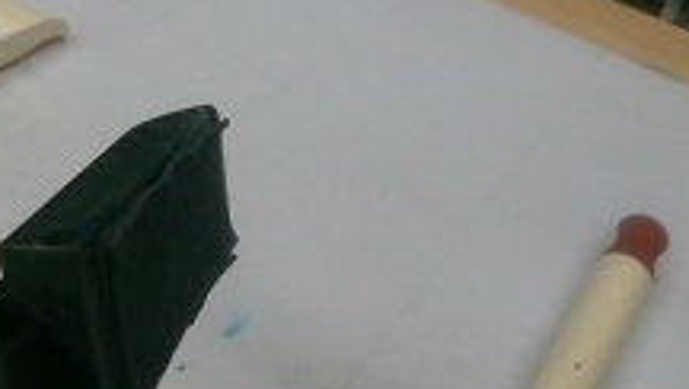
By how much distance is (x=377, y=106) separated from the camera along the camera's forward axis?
1.145ft

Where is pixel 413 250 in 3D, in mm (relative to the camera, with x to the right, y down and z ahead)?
(29, 23, 289)

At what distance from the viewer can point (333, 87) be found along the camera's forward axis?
357 mm

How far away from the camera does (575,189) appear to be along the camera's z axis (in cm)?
31.7

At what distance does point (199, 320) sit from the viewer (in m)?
0.263

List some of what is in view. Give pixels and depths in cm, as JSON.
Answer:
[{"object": "red-tipped handle", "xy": [575, 355], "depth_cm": 23.2}]

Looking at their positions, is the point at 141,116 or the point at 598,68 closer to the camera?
the point at 141,116

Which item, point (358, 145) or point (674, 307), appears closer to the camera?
point (674, 307)

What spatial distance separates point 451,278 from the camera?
28.1 cm

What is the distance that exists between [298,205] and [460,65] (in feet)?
0.444

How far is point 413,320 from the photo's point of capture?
0.267 metres

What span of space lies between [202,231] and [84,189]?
1.9 centimetres

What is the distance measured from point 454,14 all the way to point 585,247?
181 millimetres

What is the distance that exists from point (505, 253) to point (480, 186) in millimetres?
39

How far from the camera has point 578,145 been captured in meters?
0.339

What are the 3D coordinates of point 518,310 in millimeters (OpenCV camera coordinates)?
(68, 45, 271)

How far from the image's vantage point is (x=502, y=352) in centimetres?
25.9

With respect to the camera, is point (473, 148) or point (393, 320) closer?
point (393, 320)
